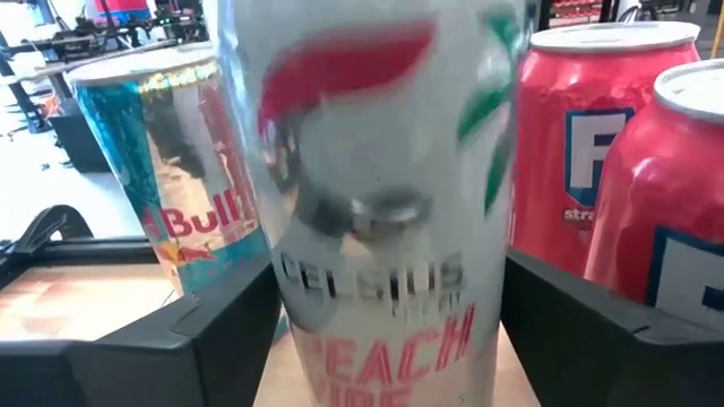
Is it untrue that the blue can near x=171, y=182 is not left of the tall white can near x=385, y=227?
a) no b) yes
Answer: b
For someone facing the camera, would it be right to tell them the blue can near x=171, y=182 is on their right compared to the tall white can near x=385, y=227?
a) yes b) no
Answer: a
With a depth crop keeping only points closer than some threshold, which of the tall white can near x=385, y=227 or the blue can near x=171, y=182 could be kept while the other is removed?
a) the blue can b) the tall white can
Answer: b
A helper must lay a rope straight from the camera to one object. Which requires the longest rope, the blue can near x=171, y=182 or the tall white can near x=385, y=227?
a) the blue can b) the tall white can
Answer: a
